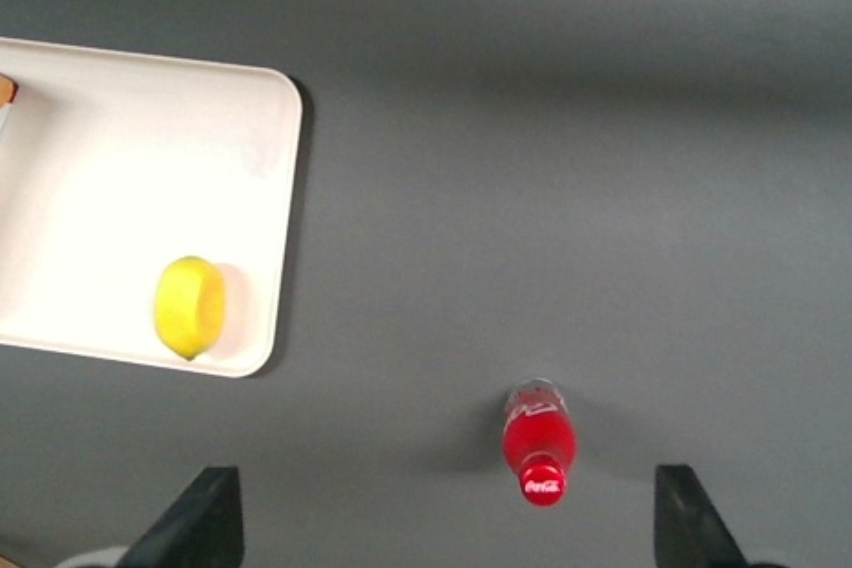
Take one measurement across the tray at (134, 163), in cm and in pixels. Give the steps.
Actual span ≈ 26.6 cm
Edge pixels: (66, 351), (102, 52)
Span in pixels = √((102 - 66)² + (351 - 52)²) = 301 px
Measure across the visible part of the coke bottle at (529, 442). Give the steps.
Actual span ≈ 4.8 cm
Edge pixels: (502, 442), (575, 442)
Span in pixels = 575 - 502 = 73 px
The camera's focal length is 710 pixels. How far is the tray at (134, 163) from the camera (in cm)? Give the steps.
Distance from the camera = focal length × actual span / span in pixels = 710 × 26.6 / 301 = 62.7 cm
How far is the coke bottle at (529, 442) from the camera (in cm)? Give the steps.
Distance from the camera = focal length × actual span / span in pixels = 710 × 4.8 / 73 = 46.7 cm
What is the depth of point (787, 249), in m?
0.59
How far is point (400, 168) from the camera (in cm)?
60.5
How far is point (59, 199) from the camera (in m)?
0.62
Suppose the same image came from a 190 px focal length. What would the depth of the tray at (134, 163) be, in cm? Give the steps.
Distance from the camera = focal length × actual span / span in pixels = 190 × 26.6 / 301 = 16.8 cm
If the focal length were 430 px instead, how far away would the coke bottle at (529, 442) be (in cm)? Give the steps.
Distance from the camera = focal length × actual span / span in pixels = 430 × 4.8 / 73 = 28.3 cm
